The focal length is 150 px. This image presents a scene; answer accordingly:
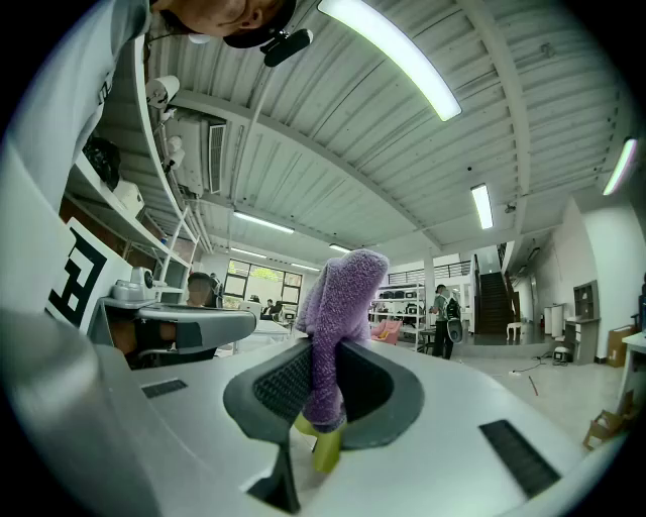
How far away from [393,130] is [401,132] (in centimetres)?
10.5

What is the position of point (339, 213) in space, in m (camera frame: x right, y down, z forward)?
(0.274, -0.995, 3.158)

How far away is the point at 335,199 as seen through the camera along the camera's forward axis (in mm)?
2770

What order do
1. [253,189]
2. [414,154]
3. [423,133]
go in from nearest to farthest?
[423,133], [414,154], [253,189]

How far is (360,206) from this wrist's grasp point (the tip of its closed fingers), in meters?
3.071

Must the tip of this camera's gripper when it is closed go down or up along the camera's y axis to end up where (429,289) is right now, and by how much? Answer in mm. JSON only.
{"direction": "down", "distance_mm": 742}

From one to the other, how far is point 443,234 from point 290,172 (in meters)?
4.012

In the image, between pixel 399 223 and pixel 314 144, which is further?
pixel 399 223

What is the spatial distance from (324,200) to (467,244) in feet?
13.414

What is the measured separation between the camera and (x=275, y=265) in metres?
4.405

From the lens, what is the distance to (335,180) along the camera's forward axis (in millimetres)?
2355

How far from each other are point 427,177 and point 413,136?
2.624 feet

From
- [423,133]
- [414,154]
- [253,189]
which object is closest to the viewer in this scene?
[423,133]

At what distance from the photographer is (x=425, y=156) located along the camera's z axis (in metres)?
1.612

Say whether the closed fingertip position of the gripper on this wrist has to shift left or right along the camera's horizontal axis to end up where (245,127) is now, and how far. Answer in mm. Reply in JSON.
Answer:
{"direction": "left", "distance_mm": 1045}

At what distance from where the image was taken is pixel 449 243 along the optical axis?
3728mm

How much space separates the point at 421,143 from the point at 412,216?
1.680 metres

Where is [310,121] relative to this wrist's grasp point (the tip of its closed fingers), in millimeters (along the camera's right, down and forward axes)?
(-188, -1691, 1313)

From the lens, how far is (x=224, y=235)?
12.907 ft

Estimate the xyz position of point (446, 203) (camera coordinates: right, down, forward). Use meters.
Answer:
(2.342, -1.107, 2.410)

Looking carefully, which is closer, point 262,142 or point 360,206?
point 262,142

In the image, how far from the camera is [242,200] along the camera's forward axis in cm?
298.2

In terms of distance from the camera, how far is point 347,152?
6.026ft

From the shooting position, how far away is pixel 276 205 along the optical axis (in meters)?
3.217

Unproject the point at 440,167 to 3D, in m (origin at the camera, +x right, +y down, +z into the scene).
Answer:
(1.670, -1.366, 1.708)

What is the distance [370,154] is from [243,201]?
2.760 meters

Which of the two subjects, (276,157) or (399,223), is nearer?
(276,157)
